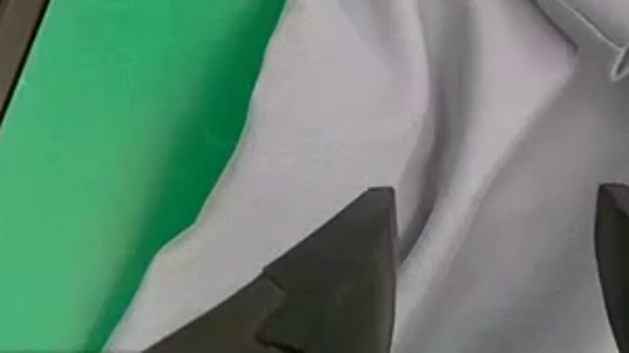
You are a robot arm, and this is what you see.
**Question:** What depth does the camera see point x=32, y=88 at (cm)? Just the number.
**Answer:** 17.0

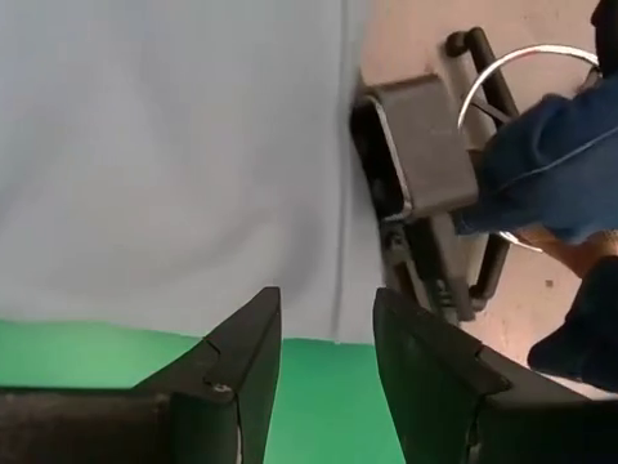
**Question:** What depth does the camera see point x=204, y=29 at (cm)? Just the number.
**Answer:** 15.2

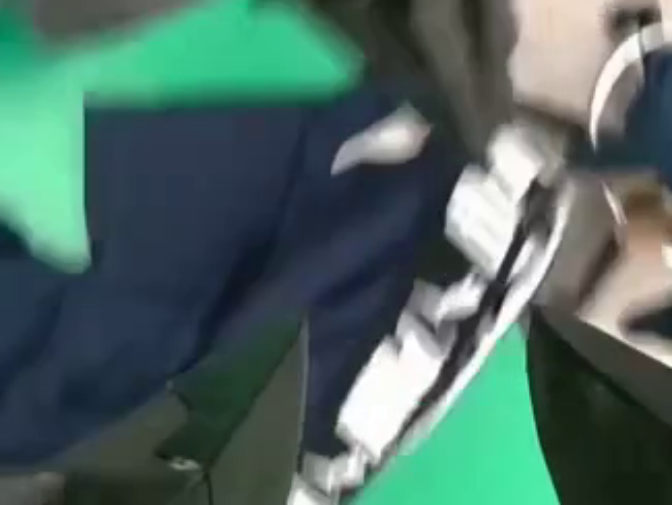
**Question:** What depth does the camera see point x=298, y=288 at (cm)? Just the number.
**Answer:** 37.1

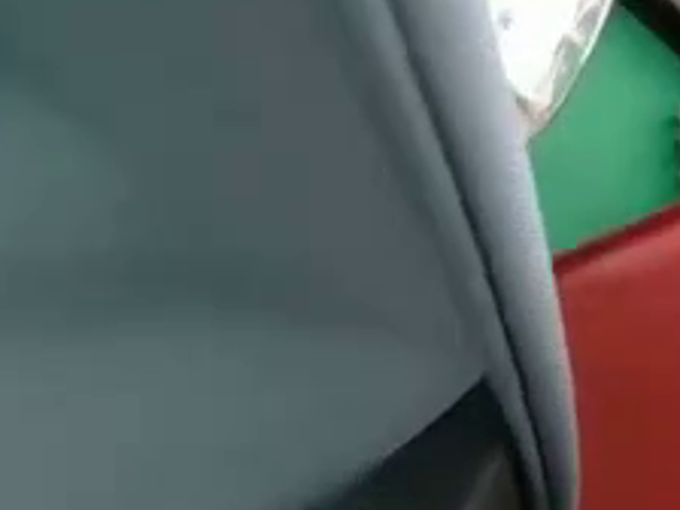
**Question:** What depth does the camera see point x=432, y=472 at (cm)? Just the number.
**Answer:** 7.9

